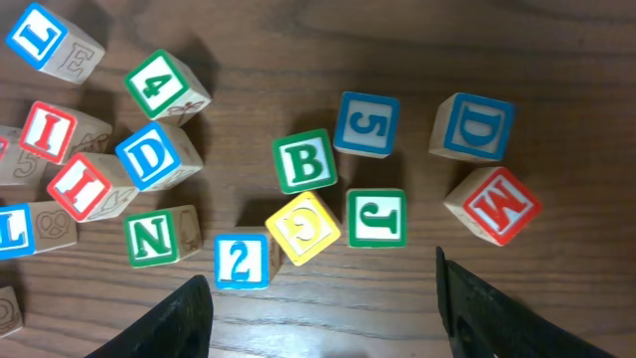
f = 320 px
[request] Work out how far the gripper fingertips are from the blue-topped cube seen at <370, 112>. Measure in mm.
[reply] 105
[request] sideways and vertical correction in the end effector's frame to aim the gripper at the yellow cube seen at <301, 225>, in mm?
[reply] left by 7 and down by 23
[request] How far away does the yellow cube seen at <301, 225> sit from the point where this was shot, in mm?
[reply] 172
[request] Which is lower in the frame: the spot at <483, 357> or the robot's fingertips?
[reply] the spot at <483, 357>
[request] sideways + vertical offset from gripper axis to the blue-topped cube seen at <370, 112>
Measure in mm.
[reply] right by 28 and up by 32
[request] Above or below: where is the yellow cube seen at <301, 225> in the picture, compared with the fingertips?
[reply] above
